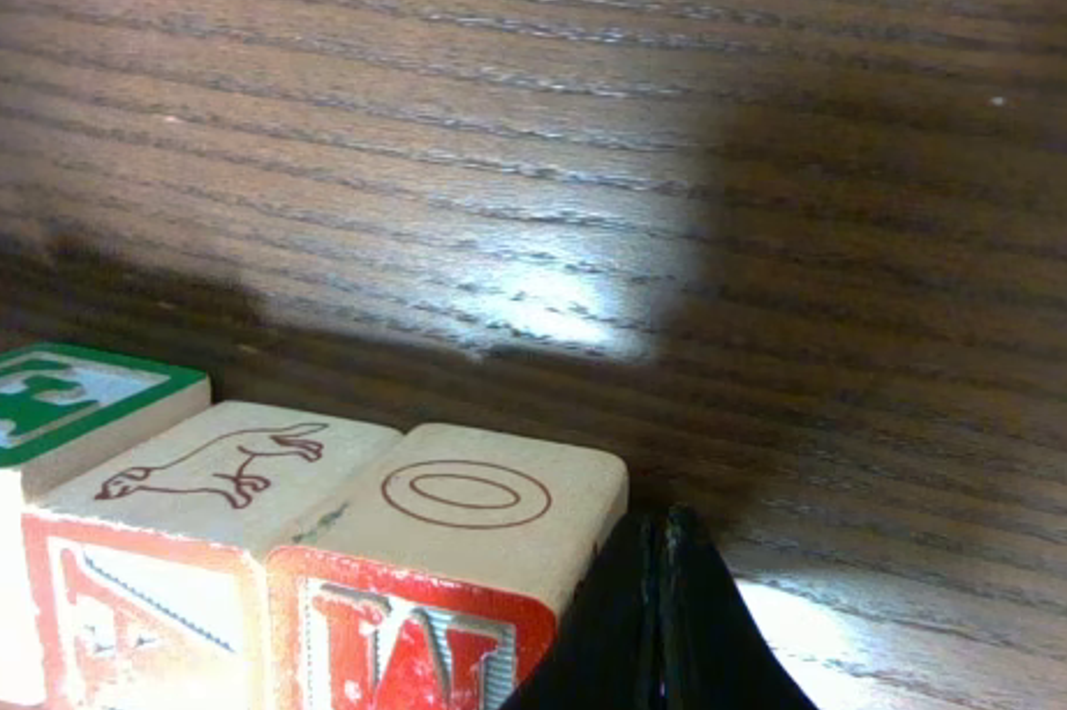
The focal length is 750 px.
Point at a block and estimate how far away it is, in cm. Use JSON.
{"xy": [427, 574], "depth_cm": 7.4}
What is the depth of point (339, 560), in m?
0.075
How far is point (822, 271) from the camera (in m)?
0.084
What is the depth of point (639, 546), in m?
0.081
